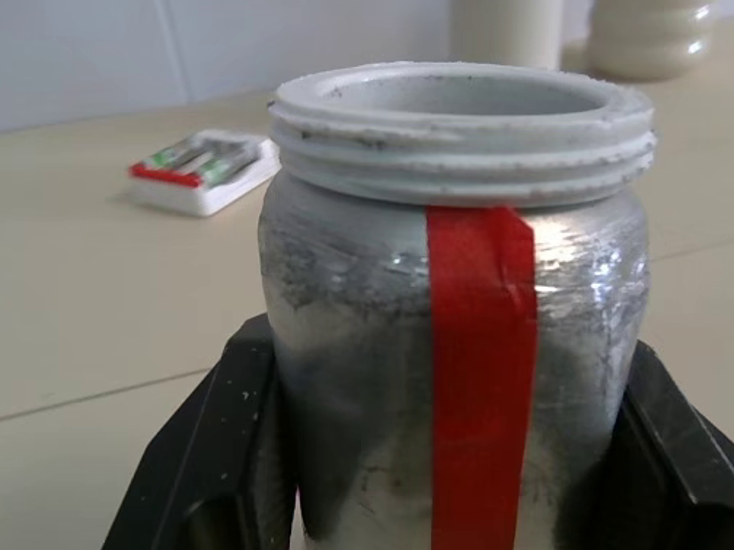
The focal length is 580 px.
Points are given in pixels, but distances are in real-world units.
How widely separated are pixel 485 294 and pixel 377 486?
0.086 feet

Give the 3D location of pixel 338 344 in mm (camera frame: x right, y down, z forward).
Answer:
(-3, 7, 60)

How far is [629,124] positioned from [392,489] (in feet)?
0.154

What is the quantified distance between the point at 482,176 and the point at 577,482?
3.7cm

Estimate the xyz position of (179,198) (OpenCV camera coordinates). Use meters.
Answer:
(-0.115, -0.047, 0.359)

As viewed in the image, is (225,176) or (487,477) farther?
(225,176)

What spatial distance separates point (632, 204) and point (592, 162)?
0.035 feet

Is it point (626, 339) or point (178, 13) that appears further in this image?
point (178, 13)

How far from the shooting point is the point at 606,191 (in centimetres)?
6.0

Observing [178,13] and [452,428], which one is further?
[178,13]

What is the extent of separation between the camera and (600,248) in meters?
0.059

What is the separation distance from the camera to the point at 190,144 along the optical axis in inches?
15.72

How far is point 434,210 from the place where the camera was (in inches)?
2.27

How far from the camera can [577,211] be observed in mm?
60

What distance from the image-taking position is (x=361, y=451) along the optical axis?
6.3 cm

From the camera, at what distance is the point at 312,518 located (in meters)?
0.077

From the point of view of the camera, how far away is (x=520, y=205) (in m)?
0.058

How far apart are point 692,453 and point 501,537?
0.075 feet

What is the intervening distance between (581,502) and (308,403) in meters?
0.035

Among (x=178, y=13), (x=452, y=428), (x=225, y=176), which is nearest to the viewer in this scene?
(x=452, y=428)

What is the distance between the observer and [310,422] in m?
0.068

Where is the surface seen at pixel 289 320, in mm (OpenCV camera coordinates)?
(-9, 5, 65)

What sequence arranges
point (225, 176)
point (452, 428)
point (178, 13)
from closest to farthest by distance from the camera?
point (452, 428)
point (225, 176)
point (178, 13)
